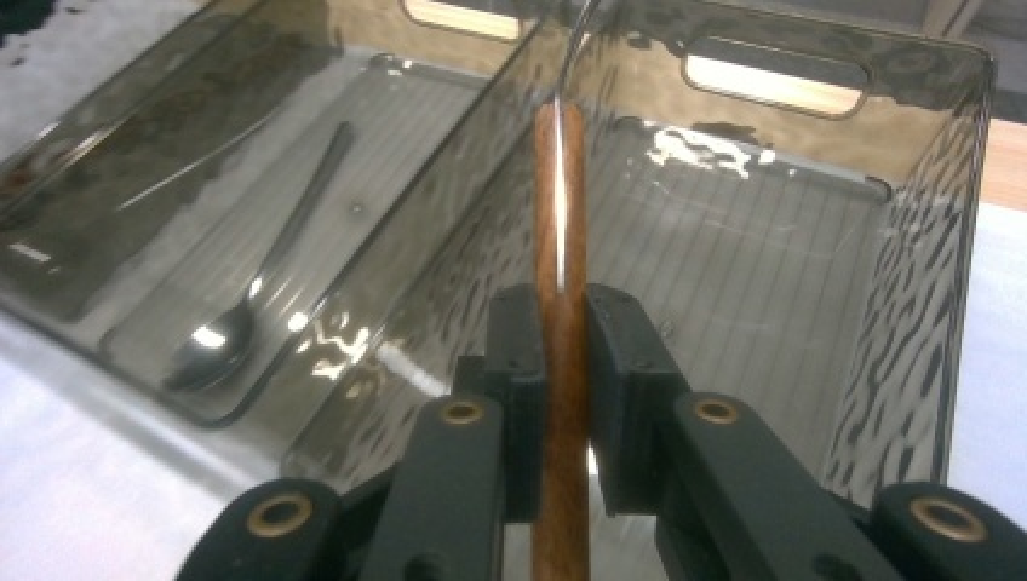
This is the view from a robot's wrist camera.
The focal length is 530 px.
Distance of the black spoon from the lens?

24 cm

